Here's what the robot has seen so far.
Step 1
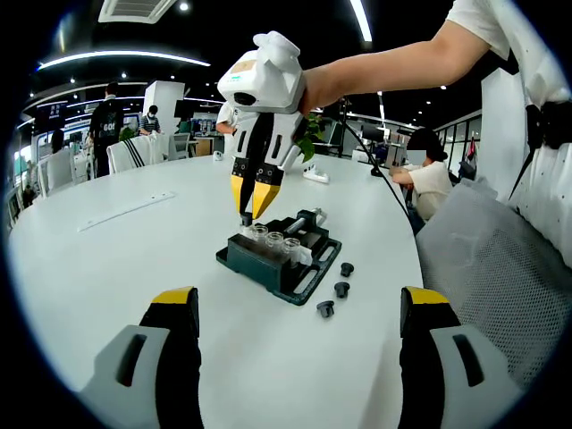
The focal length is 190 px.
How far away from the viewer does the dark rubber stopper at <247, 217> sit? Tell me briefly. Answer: Around 0.225m.
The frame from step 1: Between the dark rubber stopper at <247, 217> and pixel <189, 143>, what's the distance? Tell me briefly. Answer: ~3.184m
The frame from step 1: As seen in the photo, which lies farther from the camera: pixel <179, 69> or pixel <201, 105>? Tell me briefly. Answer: pixel <201, 105>
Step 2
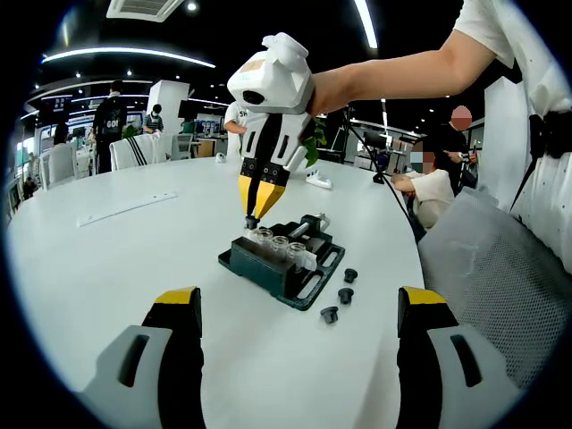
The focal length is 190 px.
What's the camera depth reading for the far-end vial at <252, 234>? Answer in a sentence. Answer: The far-end vial at <252, 234> sits about 0.222m away.
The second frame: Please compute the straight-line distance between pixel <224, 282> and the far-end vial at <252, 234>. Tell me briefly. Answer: 0.068m
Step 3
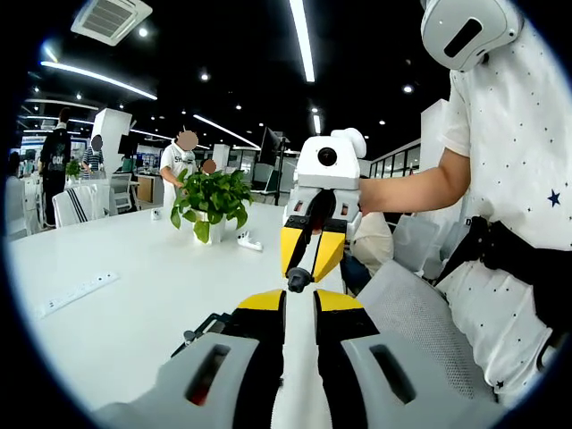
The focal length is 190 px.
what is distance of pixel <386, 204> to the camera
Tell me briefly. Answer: Looks like 0.293m.
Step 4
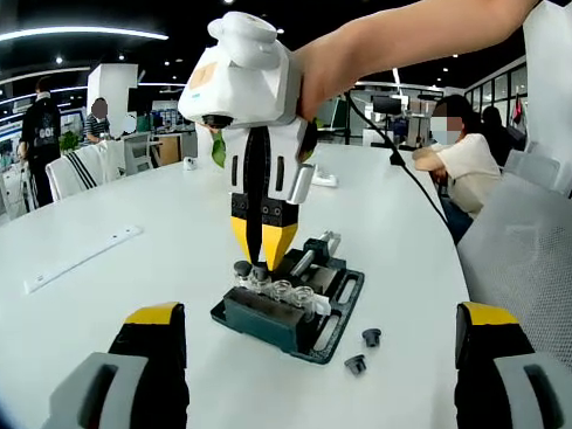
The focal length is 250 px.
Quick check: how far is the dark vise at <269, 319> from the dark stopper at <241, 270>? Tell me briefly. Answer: roughly 0.057m
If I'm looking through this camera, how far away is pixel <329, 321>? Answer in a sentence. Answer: It's about 0.244m away.
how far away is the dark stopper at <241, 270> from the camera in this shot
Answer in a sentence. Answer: The depth is 0.236m.
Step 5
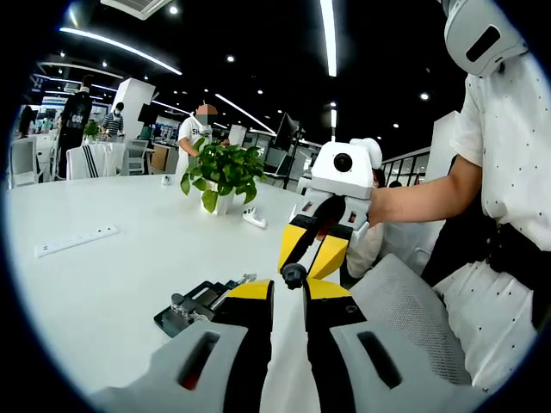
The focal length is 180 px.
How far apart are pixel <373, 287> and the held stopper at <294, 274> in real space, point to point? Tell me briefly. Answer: Looks like 0.307m.
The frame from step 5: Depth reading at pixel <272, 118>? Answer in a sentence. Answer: The depth is 5.141m.
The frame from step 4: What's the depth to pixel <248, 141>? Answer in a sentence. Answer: That's 0.207m.
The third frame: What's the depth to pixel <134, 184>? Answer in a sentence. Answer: It's about 2.149m away.
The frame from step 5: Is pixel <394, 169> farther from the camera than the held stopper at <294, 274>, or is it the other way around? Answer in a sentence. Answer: Pixel <394, 169> is further away.
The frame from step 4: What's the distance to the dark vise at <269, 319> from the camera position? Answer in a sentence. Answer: It's roughly 0.202m from the lens.
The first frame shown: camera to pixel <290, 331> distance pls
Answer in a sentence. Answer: Pixel <290, 331> sits about 0.154m away.
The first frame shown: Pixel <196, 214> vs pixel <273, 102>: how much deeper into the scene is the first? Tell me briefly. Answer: by 0.198m
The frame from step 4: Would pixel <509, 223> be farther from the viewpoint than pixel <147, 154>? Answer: nope
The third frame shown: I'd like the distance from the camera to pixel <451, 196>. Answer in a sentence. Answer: Pixel <451, 196> sits about 0.276m away.
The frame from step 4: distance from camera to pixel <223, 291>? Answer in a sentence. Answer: The depth is 0.297m.
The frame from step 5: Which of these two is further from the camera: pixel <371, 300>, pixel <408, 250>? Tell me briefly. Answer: Pixel <408, 250>.
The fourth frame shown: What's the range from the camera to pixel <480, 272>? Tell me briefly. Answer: Estimated at 0.278m.
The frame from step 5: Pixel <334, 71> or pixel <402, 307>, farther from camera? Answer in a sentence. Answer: Pixel <334, 71> lies farther out.
